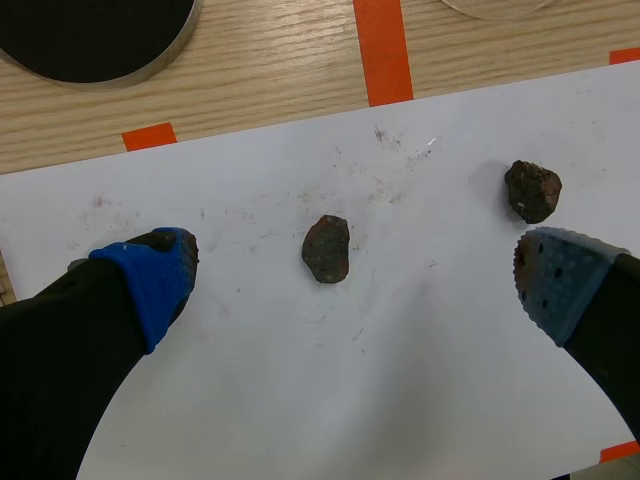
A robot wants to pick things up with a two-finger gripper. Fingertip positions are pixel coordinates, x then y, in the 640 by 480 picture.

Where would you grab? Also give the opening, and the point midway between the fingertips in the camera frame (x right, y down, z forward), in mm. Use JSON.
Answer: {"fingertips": [[508, 238], [538, 145]], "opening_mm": 44, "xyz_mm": [92, -25, 180]}

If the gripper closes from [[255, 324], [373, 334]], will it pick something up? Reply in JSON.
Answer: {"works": false, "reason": "misses"}

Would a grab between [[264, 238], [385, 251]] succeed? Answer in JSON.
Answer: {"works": true}

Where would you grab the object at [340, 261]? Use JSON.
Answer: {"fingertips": [[277, 250], [370, 245]]}

